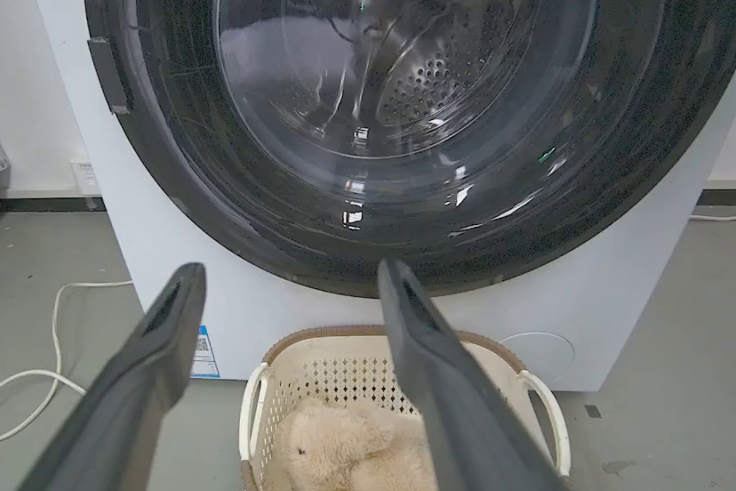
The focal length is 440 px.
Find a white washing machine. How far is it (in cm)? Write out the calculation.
Position in the image: (439, 103)
Endpoints: (93, 165), (712, 165)
Span in pixels = 712 - 93 = 619 px
Physical span ≈ 59.0 cm
Distance from the camera = focal length · physical span / span in pixels = 440 · 59.0 / 619 = 41.9 cm
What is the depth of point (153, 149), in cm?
39.4
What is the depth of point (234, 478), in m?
0.547
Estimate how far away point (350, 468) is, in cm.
44.8
